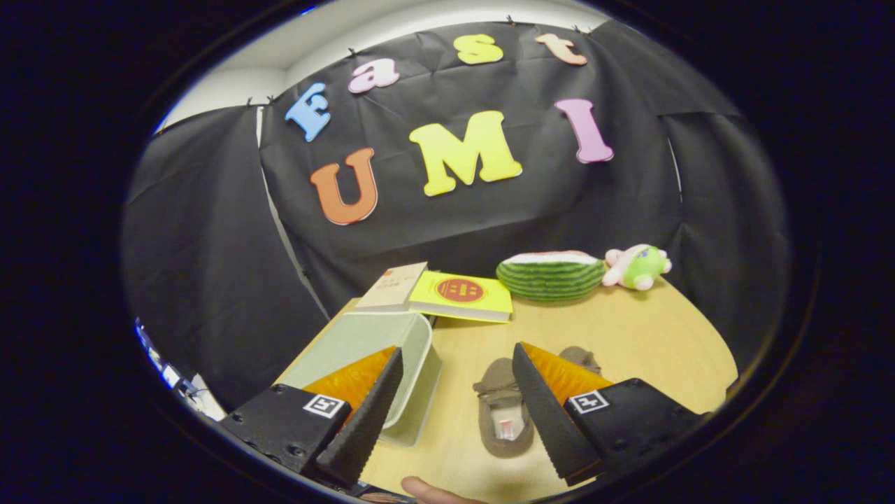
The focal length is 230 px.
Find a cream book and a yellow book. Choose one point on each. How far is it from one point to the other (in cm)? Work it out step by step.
Cream book: pixel (387, 298), depth ≈ 59.2 cm
Yellow book: pixel (458, 296), depth ≈ 58.6 cm
Offset across the image ≈ 19.6 cm
Depth offset = 59.2 − 58.6 = 0.6 cm
Straight-line distance = √(offset across the image² + depth offset²) = √(19.6² + 0.6²) = 19.6 cm
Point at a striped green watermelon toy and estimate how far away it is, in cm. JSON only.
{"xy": [542, 275], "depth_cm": 53.0}
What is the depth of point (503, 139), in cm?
68.1
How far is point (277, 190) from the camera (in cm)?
82.5
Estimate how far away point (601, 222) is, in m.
0.712
